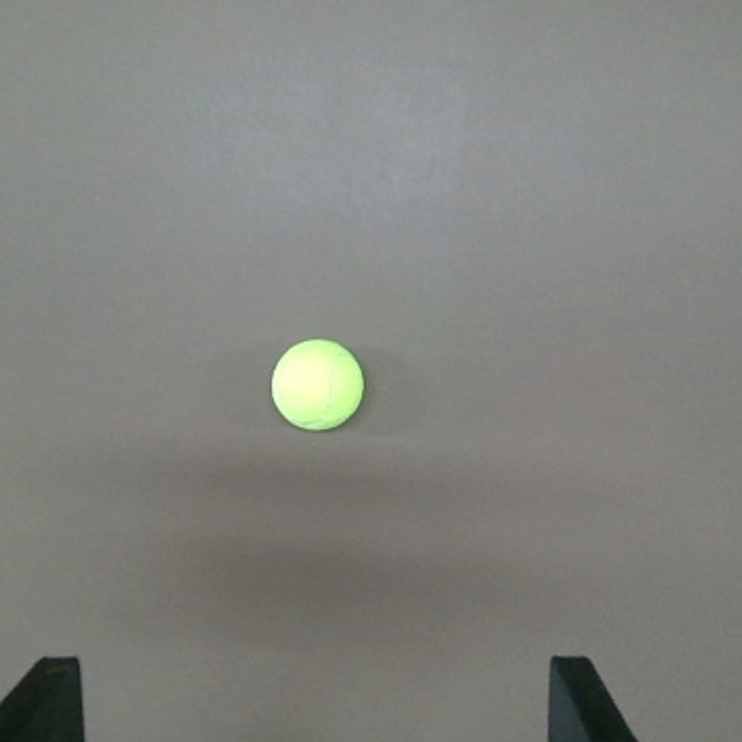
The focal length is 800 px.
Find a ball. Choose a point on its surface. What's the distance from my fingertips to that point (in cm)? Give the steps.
Where the fingertips would meet: pixel (318, 670), depth ≈ 16.4 cm
Ball: pixel (317, 385), depth ≈ 55.9 cm
Ahead = object depth - fingertip depth = 55.9 - 16.4 = 39.5 cm
Right of the fingertips ≈ -2.5 cm
Down from the fingertips ≈ -5.2 cm
Total distance = √(ahead² + right² + down²) = √(39.5² + (-2.5)² + (-5.2)²) = 39.9 cm
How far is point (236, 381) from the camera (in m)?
0.61
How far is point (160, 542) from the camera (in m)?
0.63
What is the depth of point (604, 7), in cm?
58.0
